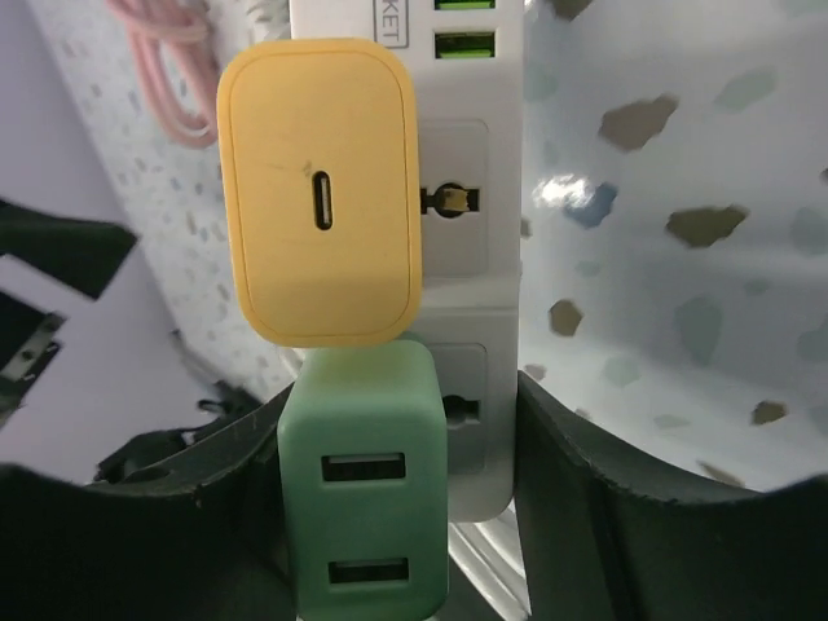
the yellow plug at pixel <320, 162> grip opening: 2.9 centimeters
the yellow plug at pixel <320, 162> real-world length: 4.6 centimeters
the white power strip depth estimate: 9.5 centimeters
